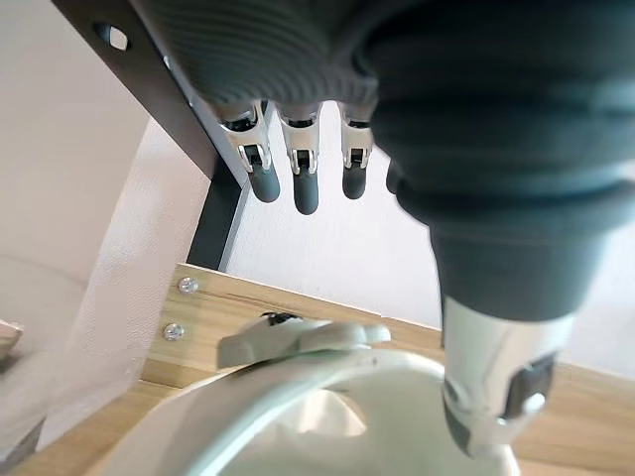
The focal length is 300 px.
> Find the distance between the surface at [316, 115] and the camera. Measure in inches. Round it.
4
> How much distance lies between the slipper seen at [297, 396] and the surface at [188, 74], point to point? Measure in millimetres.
88
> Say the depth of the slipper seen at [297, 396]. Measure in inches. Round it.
3
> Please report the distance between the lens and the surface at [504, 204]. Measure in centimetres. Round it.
5
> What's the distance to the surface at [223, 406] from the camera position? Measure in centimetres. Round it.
9
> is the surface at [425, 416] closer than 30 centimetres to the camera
yes
